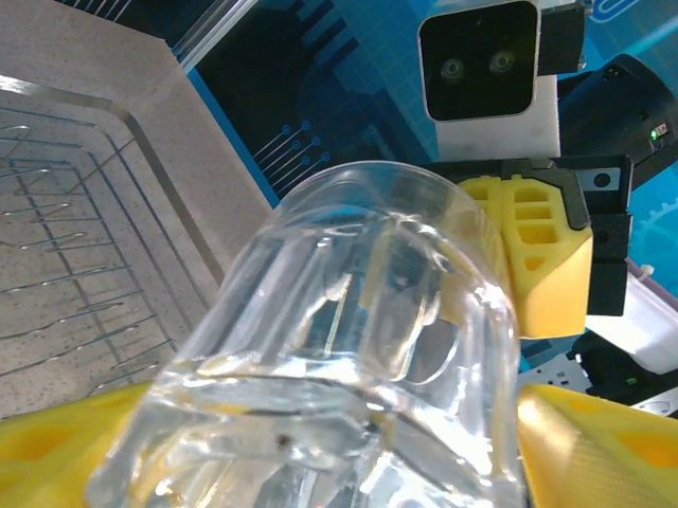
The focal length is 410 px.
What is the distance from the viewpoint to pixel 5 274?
1.161 feet

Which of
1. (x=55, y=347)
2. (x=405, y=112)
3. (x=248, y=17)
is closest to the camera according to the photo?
(x=55, y=347)

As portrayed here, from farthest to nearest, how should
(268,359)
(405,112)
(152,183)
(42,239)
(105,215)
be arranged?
(405,112), (152,183), (105,215), (42,239), (268,359)

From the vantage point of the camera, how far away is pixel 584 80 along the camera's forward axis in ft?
0.75

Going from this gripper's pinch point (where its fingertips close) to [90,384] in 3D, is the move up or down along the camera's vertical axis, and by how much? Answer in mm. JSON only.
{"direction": "down", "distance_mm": 83}

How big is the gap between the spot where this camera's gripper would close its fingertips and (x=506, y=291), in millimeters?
47

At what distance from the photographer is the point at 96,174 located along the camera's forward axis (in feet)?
1.62

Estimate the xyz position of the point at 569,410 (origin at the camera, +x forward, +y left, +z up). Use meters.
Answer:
(0.075, -0.042, -0.029)

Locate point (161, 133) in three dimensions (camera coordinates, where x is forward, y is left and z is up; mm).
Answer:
(641, 277, 187)

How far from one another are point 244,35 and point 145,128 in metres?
0.34

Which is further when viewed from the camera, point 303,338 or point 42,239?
point 42,239

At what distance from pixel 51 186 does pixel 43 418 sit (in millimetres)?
454

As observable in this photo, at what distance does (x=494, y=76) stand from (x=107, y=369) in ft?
1.31

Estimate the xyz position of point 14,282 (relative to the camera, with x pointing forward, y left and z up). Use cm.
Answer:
(35.7, 28.4, -2.5)

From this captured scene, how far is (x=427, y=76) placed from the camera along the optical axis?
0.534 feet

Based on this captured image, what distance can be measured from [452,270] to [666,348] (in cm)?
40.3

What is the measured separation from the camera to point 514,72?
15.3 centimetres

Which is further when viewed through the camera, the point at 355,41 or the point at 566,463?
the point at 355,41

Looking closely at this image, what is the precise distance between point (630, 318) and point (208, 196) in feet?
1.87

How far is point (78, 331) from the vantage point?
0.38m

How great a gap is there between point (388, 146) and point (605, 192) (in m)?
0.63

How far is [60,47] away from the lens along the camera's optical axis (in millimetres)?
556

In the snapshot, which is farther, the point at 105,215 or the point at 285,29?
the point at 285,29

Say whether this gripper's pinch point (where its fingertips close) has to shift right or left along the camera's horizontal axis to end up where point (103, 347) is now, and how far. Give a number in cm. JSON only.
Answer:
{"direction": "left", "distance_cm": 22.6}

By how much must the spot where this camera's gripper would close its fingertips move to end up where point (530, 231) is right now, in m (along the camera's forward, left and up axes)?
(0.035, -0.058, 0.041)

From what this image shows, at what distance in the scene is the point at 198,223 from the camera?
0.60 m

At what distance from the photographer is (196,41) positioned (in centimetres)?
81.9
